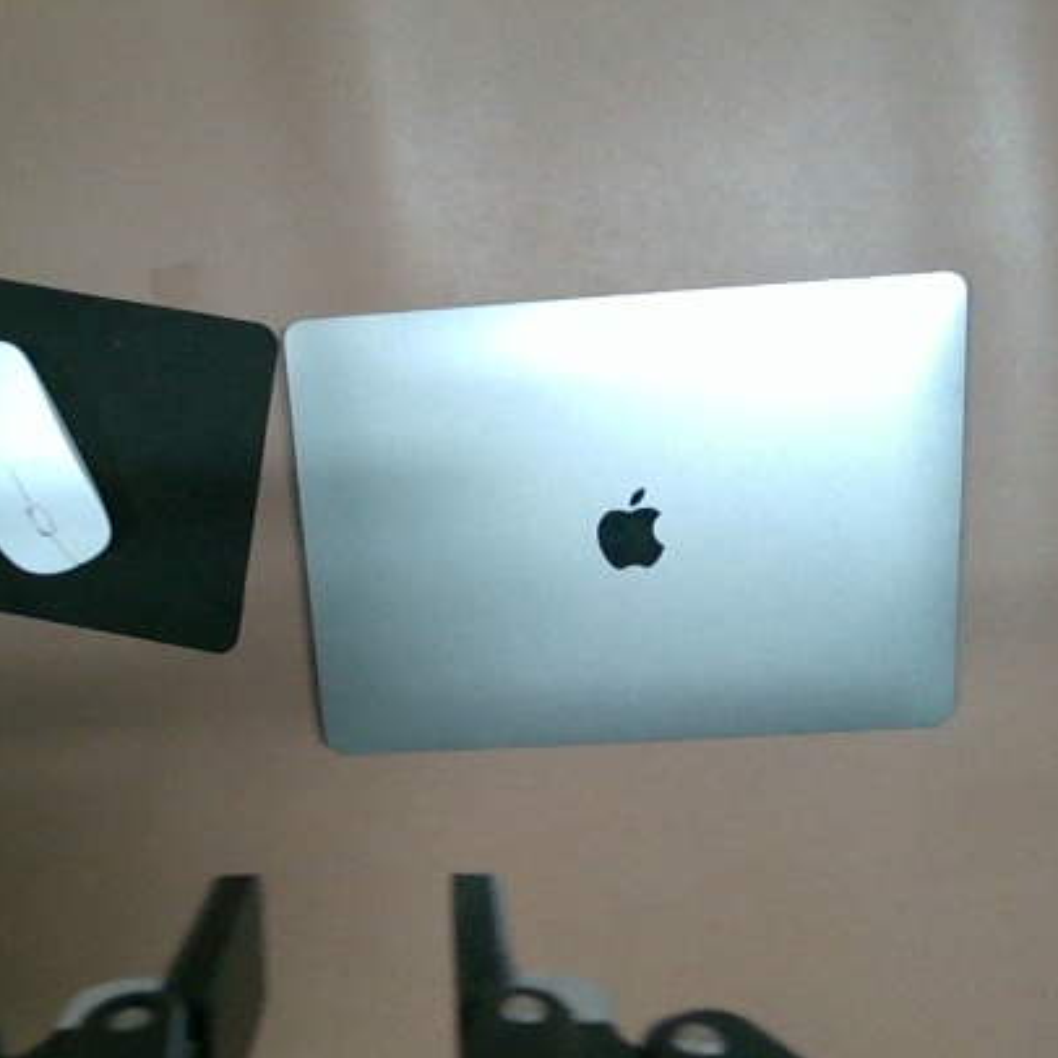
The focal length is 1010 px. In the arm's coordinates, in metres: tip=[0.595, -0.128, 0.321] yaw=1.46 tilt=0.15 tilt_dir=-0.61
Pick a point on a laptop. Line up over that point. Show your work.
Laptop: pixel (663, 514)
Going straight down, the gripper lands at: (448, 531)
Error right in the picture ≈ 0.099 m
Error up in the picture ≈ 0.008 m
Picture right, in the arm's axes = (cos(yaw), sin(yaw)) = (cos(1.46), sin(1.46)) = (0.111, 0.994)
Picture up, in the arm's axes = (-sin(yaw), cos(yaw)) = (-0.994, 0.111)
Move = error right × picture right + error up × picture up = 0.099 × (0.111, 0.994) + 0.008 × (-0.994, 0.111) = (0.003, 0.099) m
Target = tip + move = (0.595, -0.128) + (0.003, 0.099) = (0.598, -0.029) m
Distance to move = √(0.003² + 0.099²) = 0.099 m
Already lined up (within 0.02 m)? 0.099 ≥ 0.02, so no
